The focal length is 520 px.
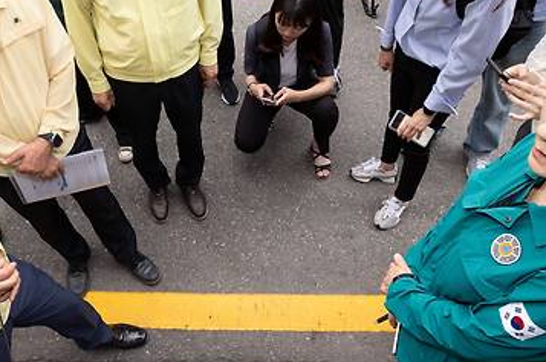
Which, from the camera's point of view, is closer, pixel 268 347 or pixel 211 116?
pixel 268 347

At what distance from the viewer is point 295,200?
2.98 metres

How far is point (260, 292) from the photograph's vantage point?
2.54m

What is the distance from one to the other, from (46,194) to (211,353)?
983 millimetres

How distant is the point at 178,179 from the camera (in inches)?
114

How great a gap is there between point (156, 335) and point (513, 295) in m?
1.57

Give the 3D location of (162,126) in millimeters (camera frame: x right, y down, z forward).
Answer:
(-763, -378, 3454)

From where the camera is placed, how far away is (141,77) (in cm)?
223

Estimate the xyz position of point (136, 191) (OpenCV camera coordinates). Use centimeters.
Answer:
(-82, 6, 301)

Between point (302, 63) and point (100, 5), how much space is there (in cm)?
126

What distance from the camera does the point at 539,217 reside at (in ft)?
4.02

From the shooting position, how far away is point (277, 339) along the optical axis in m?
2.34

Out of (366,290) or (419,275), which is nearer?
(419,275)

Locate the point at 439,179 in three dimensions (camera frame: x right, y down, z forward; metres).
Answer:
(0.94, -0.02, 3.14)

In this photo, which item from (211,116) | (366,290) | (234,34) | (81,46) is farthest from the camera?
(234,34)

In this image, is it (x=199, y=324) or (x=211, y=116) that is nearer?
(x=199, y=324)

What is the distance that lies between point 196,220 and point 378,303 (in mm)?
1029

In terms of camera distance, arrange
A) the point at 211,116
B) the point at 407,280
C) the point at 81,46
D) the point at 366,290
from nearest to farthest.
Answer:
the point at 407,280 < the point at 81,46 < the point at 366,290 < the point at 211,116

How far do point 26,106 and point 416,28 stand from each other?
5.44 feet

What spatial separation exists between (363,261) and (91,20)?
5.74ft

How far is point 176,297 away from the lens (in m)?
2.50

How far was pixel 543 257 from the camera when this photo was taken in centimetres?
121

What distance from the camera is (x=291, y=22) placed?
263 cm
